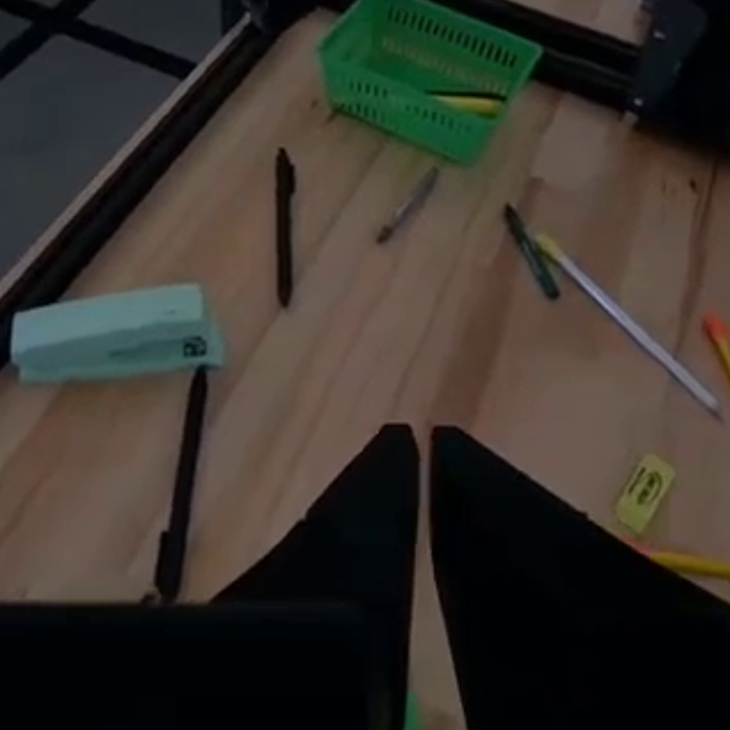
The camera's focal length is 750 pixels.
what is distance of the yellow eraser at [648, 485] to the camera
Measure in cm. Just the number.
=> 45.0
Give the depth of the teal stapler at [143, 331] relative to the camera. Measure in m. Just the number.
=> 0.422
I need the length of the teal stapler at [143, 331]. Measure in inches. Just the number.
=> 4.5
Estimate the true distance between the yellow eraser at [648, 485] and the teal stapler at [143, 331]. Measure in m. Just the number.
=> 0.313
